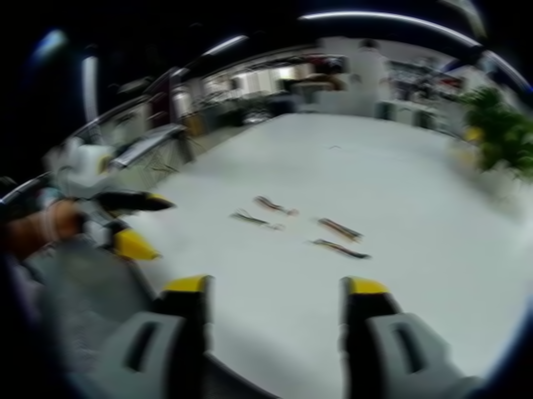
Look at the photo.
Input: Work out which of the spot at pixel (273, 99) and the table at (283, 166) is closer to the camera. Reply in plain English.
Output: The table at (283, 166), it seems.
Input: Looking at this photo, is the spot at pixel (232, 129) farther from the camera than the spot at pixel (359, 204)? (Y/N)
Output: Y.
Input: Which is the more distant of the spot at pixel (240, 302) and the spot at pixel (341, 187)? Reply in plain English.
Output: The spot at pixel (341, 187).
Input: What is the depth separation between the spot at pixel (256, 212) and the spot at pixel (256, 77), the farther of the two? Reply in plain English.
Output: The spot at pixel (256, 77) is 188.9 in farther back.
